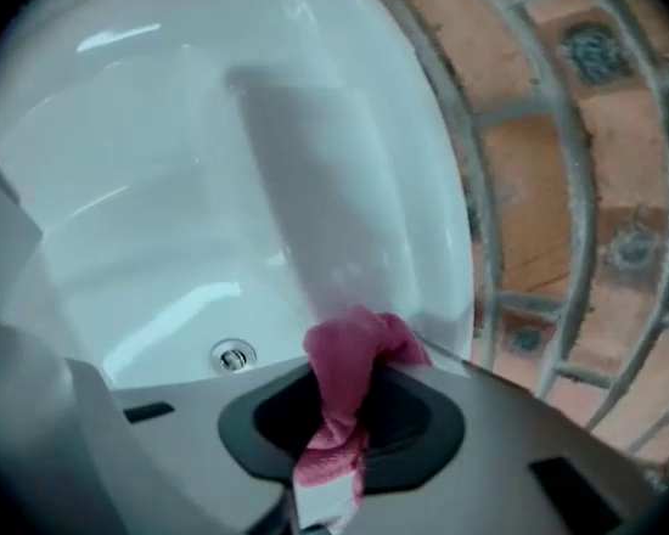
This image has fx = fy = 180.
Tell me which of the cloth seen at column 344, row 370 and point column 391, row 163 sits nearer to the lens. cloth seen at column 344, row 370
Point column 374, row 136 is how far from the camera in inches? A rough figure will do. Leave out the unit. 4
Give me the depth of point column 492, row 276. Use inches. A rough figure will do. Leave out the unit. 4
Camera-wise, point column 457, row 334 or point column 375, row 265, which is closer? point column 375, row 265
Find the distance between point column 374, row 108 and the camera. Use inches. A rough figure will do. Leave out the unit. 4
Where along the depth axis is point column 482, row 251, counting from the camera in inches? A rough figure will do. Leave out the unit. 4
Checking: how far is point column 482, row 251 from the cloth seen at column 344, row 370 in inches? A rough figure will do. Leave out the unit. 5
